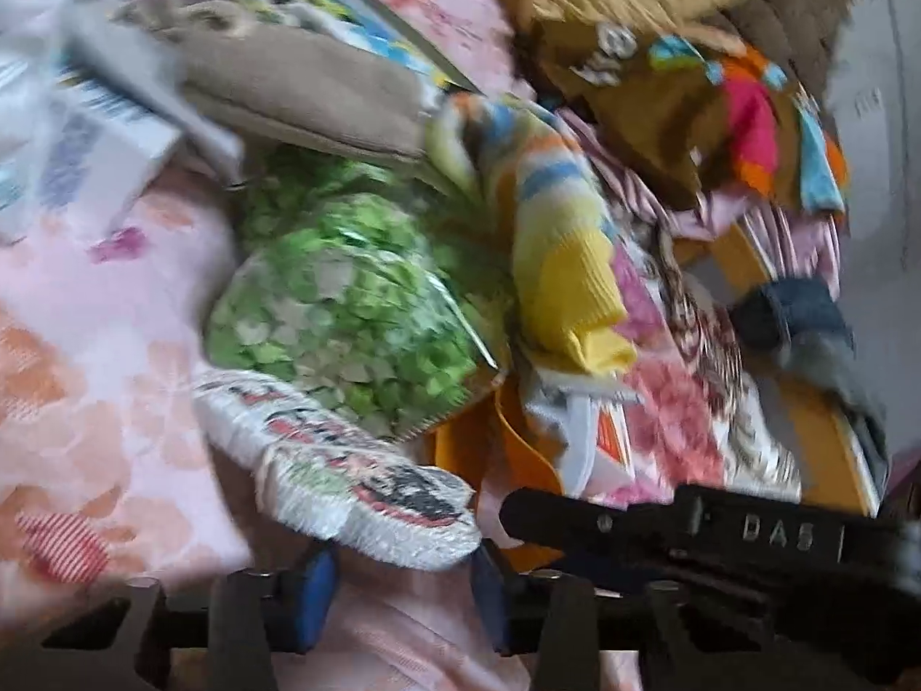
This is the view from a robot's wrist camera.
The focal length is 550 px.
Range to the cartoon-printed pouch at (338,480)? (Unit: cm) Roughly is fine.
14 cm.

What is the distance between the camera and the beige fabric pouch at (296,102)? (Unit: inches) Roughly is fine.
6 in.

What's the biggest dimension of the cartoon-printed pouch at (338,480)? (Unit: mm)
84 mm.

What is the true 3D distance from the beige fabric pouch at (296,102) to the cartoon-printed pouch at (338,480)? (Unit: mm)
124 mm.

